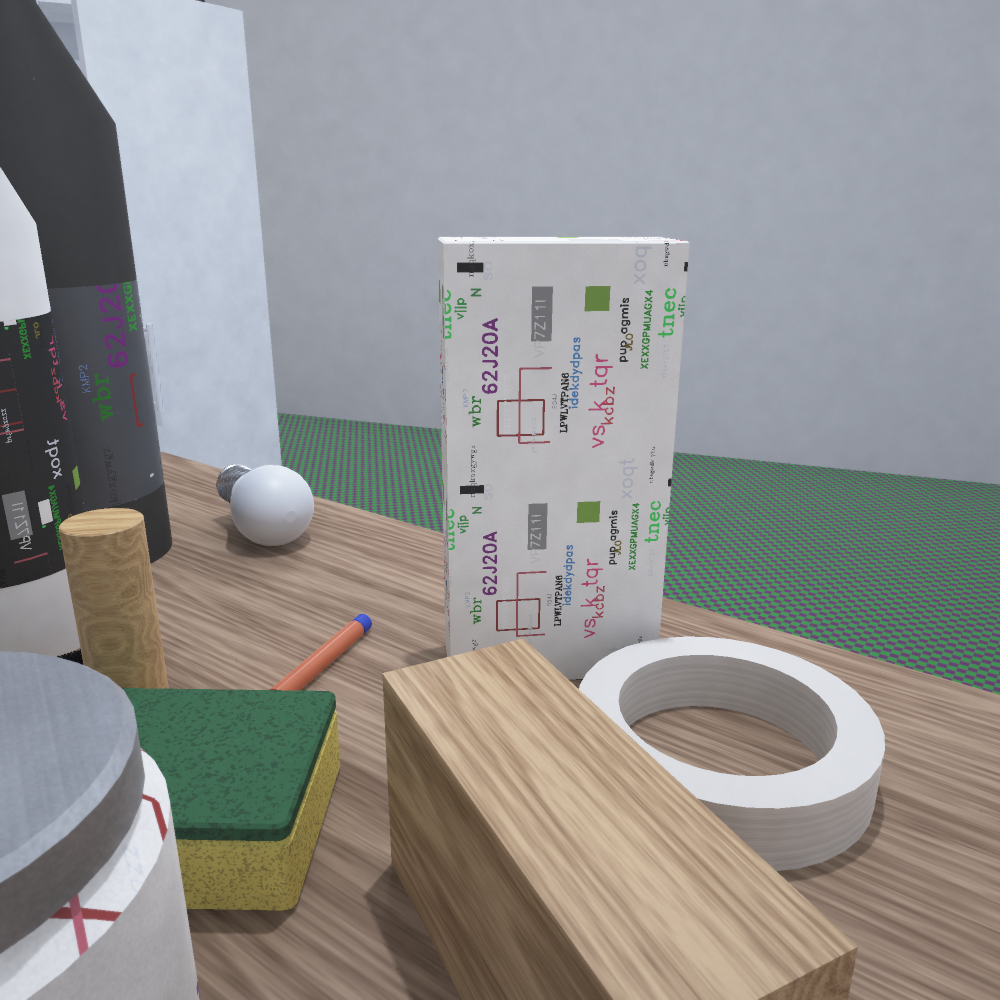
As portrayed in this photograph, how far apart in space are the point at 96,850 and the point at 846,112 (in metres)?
2.920

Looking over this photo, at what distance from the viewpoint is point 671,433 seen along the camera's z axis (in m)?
0.332

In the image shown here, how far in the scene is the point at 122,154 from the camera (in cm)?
134.5

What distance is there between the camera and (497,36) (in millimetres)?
2812

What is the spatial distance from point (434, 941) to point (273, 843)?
52 millimetres

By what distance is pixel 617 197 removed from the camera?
9.323 feet

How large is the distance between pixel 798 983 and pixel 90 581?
0.245m

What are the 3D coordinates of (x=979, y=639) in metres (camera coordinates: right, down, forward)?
(0.996, 0.290, 1.747)

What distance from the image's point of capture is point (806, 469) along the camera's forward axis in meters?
2.859

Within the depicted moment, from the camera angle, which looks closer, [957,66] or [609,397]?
[609,397]

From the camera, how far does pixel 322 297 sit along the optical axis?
3.344 m

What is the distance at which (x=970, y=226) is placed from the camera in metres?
2.522

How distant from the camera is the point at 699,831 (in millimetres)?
181

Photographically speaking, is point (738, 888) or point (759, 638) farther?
point (759, 638)

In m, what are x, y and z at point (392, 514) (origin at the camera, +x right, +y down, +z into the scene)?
(-0.311, 0.042, 2.430)

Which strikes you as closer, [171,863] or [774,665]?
[171,863]

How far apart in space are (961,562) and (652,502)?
2101 millimetres
